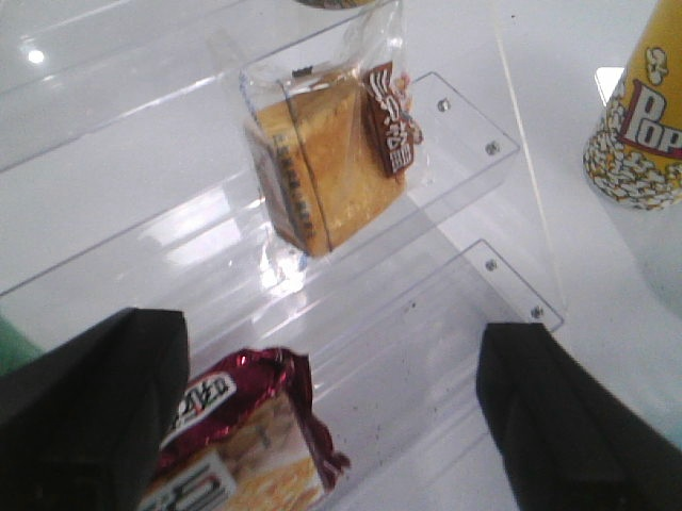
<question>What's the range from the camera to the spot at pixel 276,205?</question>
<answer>26.4 cm</answer>
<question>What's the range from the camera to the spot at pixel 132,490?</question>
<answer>7.9 cm</answer>
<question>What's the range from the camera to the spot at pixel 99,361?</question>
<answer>8.8 cm</answer>
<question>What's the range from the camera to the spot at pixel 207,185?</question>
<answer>44.0 cm</answer>
